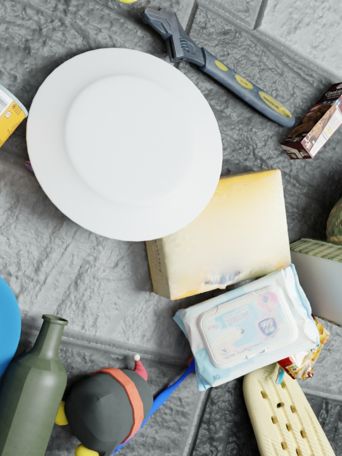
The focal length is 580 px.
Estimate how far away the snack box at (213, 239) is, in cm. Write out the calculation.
Edges: (146, 250), (286, 218)
Physical span ≈ 19.6 cm
Span in the image = √((286 - 146)² + (250 - 218)²) = 144 px
Distance from the camera = focal length × physical span / span in the image = 580 × 19.6 / 144 = 78.9 cm
